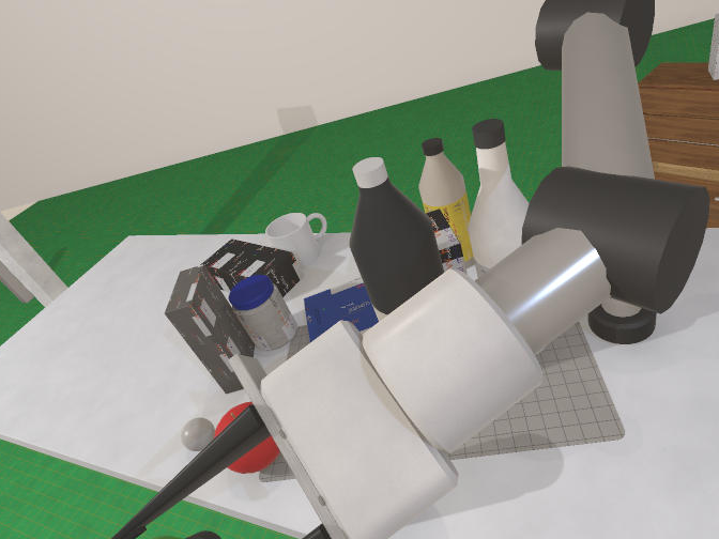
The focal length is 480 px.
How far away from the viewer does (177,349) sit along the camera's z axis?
0.84 meters

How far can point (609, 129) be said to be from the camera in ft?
0.81

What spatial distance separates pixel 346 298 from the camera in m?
0.78

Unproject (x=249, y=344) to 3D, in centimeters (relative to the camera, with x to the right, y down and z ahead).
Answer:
(-17.3, 12.0, 76.4)

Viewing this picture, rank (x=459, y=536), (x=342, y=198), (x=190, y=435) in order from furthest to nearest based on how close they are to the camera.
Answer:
(x=342, y=198) > (x=190, y=435) > (x=459, y=536)

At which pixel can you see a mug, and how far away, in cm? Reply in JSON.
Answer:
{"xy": [297, 240], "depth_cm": 88.5}

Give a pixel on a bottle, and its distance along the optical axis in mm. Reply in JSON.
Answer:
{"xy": [446, 194], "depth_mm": 689}

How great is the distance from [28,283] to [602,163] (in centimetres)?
227.0

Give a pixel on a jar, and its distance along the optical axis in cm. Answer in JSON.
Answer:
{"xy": [262, 312], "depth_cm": 71.1}

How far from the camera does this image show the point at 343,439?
0.708ft

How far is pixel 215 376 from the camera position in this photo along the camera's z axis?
696 millimetres

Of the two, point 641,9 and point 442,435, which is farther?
point 641,9

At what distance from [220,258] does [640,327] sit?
2.314 feet

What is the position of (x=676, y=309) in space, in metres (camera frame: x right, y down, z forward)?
(0.399, 0.051, 0.589)

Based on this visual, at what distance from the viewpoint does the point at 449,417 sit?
198 millimetres

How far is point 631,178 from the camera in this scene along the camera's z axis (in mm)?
215

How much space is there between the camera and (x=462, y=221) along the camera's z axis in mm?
723

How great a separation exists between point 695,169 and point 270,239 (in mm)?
1757

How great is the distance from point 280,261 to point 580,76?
0.63 metres

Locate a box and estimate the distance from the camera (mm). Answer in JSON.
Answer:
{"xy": [209, 325], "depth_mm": 648}

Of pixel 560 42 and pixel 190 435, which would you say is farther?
pixel 190 435
